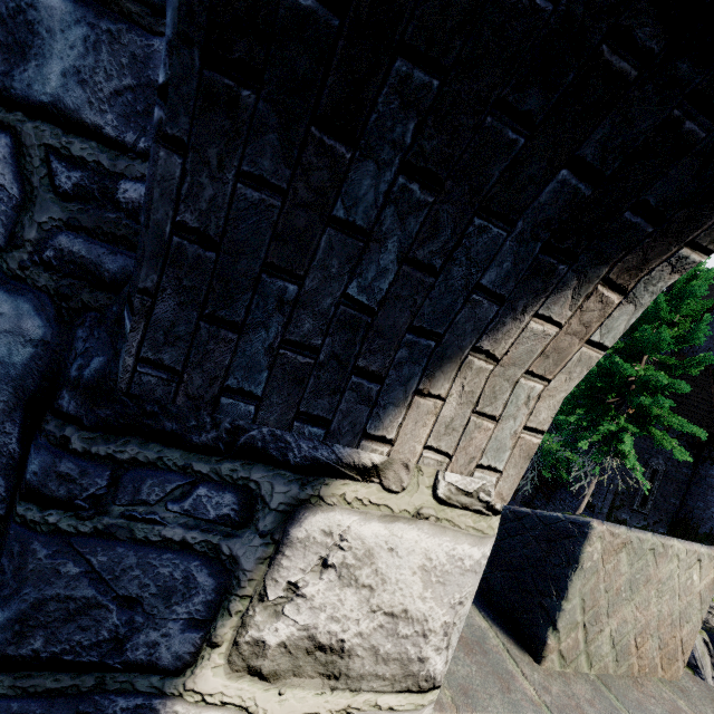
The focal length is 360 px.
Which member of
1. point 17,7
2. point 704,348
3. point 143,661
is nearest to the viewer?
point 17,7

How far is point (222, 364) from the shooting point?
92cm

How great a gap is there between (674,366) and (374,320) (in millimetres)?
17419

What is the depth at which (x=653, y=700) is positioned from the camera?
2.29m

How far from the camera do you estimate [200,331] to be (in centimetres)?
89

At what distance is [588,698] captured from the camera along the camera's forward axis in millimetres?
2121

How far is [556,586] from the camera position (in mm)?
2291

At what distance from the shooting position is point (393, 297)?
937mm

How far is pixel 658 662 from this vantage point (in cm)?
251

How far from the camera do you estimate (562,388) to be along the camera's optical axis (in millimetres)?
1160

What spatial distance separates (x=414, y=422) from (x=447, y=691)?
1744mm

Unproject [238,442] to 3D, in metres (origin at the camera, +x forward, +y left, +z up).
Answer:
(0.98, 0.33, -0.23)

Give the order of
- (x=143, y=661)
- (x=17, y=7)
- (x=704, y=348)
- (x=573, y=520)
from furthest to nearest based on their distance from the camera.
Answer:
(x=704, y=348) > (x=573, y=520) > (x=143, y=661) > (x=17, y=7)

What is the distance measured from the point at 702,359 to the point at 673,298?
8.12ft

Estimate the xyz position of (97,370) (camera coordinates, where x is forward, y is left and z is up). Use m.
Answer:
(0.88, 0.64, -0.03)

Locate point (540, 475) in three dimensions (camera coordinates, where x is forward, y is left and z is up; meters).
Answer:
(22.55, -11.59, -7.50)

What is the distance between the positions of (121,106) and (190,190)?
359 millimetres

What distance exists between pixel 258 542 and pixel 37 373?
2.40 feet

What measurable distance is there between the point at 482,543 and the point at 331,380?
0.81 metres

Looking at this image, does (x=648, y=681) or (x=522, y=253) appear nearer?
(x=522, y=253)

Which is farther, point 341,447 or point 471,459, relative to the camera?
point 471,459

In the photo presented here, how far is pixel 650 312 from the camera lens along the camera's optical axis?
13250mm

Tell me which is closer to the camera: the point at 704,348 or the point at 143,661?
the point at 143,661
